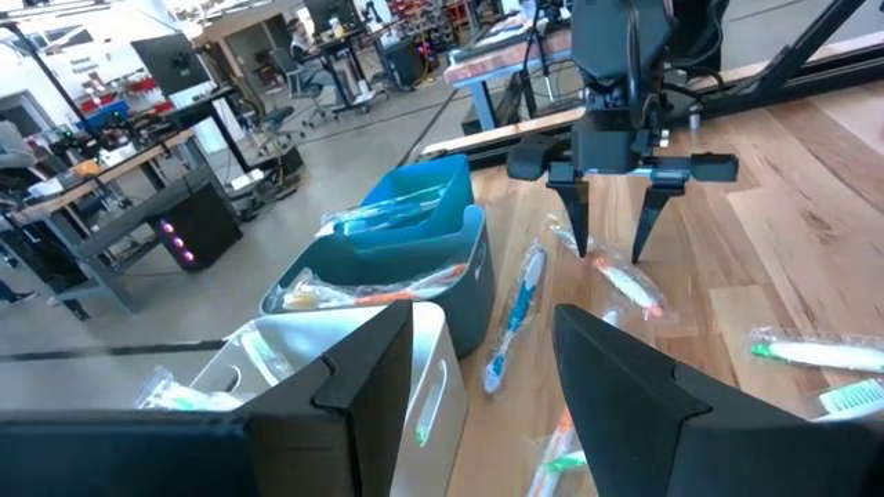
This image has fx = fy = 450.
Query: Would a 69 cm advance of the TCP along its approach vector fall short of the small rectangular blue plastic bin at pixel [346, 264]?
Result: No.
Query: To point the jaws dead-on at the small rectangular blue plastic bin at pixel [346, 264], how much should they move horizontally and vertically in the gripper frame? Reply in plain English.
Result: Aligning the claw with the small rectangular blue plastic bin at pixel [346, 264] in the tool frame takes 0.122 m left and 0.128 m down.
